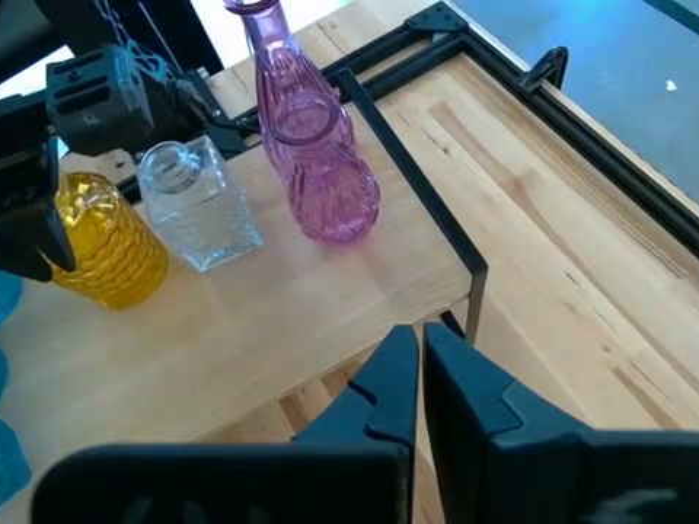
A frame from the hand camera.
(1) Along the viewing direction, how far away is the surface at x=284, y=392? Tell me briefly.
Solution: I'd estimate 30.2 cm.
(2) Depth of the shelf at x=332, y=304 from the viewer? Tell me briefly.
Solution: I'd say 32.0 cm.
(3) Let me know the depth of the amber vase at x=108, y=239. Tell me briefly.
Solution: It's roughly 30.4 cm from the lens.
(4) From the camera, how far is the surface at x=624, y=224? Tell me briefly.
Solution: Roughly 46.0 cm from the viewpoint.
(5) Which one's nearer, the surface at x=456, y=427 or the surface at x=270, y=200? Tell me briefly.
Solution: The surface at x=456, y=427 is nearer.
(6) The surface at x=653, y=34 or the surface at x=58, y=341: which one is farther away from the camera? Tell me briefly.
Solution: The surface at x=653, y=34, it's more distant.
